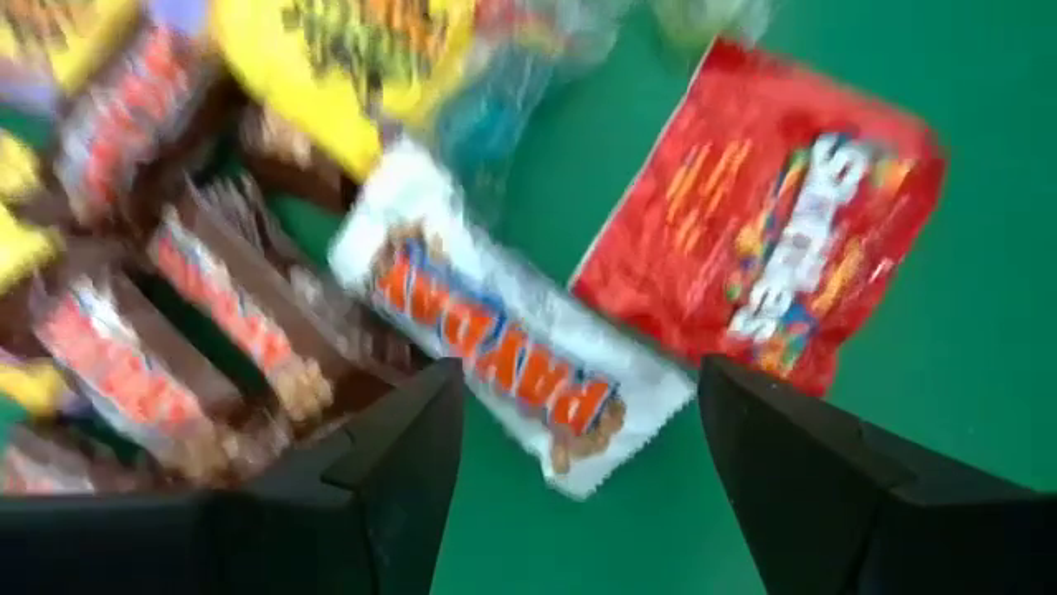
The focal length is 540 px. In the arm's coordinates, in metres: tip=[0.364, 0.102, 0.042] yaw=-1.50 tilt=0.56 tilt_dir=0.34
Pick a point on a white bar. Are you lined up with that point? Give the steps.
White bar: at (494, 337)
Where the gripper would land: (585, 388)
Gap right in the picture ≈ -0.023 m
Gap up in the picture ≈ 0.014 m
Picture right, in the arm's axes = (cos(yaw), sin(yaw)) = (cos(-1.50), sin(-1.50)) = (0.071, -0.997)
Picture up, in the arm's axes = (-sin(yaw), cos(yaw)) = (0.997, 0.071)
Move = gap right × picture right + gap up × picture up = -0.023 × (0.071, -0.997) + 0.014 × (0.997, 0.071) = (0.012, 0.024) m
Goal = tip + move = (0.364, 0.102) + (0.012, 0.024) = (0.376, 0.126) m
Length of the move = √(0.012² + 0.024²) = 0.027 m
Lined up (within 0.02 m)? 0.027 ≥ 0.02, so no
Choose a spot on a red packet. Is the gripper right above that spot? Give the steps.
Red packet: at (777, 215)
Where the gripper would land: (585, 388)
Gap right in the picture ≈ 0.052 m
Gap up in the picture ≈ 0.046 m
Picture right, in the arm's axes = (cos(yaw), sin(yaw)) = (cos(-1.50), sin(-1.50)) = (0.071, -0.997)
Picture up, in the arm's axes = (-sin(yaw), cos(yaw)) = (0.997, 0.071)
Move = gap right × picture right + gap up × picture up = 0.052 × (0.071, -0.997) + 0.046 × (0.997, 0.071) = (0.050, -0.049) m
Goal = tip + move = (0.364, 0.102) + (0.050, -0.049) = (0.414, 0.053) m
Length of the move = √(0.050² + (-0.049)²) = 0.070 m
Lined up (within 0.02 m)? 0.070 ≥ 0.02, so no
